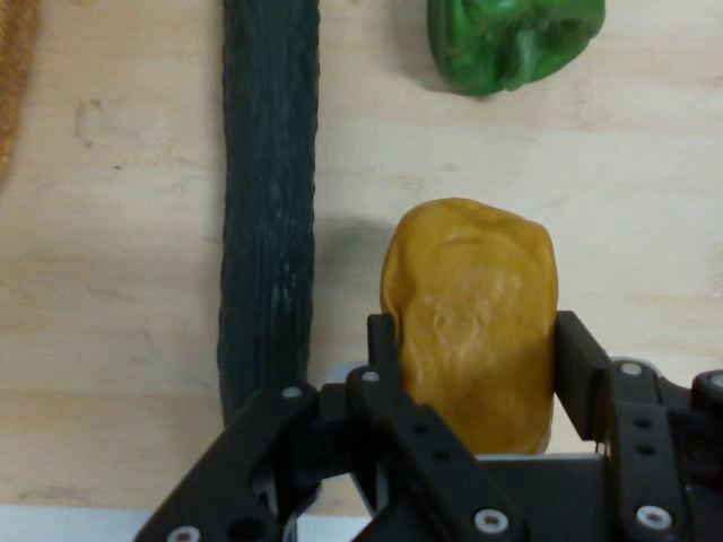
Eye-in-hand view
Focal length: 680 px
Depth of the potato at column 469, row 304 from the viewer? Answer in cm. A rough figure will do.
18

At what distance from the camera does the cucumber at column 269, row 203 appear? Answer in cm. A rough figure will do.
26

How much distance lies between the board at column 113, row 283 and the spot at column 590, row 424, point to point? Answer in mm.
202

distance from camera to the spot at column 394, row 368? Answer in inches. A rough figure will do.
6

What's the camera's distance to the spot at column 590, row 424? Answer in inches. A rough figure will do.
6

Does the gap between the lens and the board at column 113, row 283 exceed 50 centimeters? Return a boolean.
false

